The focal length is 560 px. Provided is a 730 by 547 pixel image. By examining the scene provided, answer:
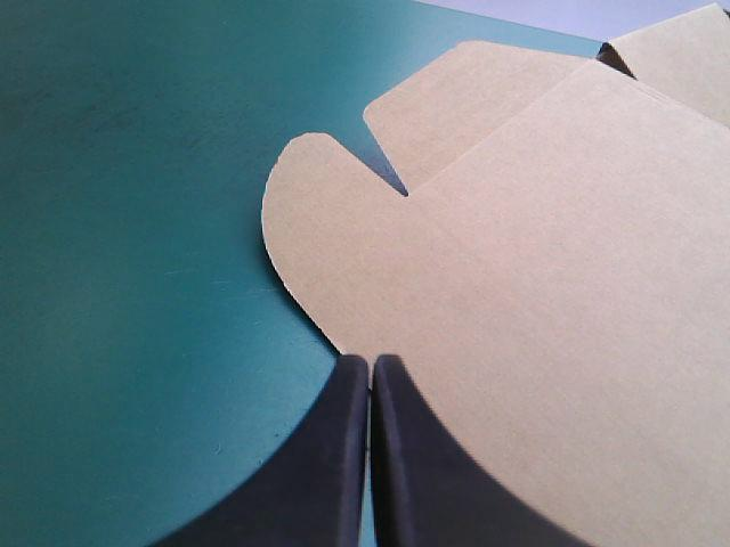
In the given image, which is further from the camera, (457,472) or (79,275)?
(79,275)

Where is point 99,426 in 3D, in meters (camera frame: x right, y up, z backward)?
(-0.127, -0.087, -0.274)

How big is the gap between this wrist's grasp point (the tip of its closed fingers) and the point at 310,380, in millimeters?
191

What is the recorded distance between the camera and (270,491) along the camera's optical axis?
2.77 inches

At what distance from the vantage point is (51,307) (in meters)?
0.319

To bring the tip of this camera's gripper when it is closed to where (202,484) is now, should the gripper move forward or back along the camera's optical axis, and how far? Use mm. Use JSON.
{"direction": "forward", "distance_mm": 138}

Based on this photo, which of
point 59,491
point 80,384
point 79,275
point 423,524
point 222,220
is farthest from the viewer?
point 222,220

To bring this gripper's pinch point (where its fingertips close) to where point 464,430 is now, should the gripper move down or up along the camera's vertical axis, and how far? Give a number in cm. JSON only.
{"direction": "down", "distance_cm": 6.3}

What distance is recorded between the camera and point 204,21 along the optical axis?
588 mm

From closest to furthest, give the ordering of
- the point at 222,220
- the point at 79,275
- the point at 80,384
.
the point at 80,384 → the point at 79,275 → the point at 222,220

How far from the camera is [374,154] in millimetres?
466

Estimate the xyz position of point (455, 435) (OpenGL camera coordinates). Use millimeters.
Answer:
(47, -97, -290)

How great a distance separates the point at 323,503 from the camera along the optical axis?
0.068m

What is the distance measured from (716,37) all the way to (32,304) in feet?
1.803

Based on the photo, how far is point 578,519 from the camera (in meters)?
0.264

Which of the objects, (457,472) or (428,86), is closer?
(457,472)

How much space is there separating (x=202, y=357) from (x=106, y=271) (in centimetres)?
8.7

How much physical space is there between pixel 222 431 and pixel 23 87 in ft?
1.162

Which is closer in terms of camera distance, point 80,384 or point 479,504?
point 479,504

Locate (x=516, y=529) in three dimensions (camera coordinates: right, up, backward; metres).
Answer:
(0.017, -0.031, -0.063)

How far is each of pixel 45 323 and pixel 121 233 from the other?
0.251ft

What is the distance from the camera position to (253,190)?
16.26 inches

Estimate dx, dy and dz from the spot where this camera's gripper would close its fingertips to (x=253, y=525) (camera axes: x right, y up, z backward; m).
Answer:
(-0.013, 0.002, 0.060)

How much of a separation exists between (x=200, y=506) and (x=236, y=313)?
10.9 cm

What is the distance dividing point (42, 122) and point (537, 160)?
0.367 m

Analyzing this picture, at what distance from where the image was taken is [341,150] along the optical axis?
389 mm

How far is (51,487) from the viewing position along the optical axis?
0.252 m
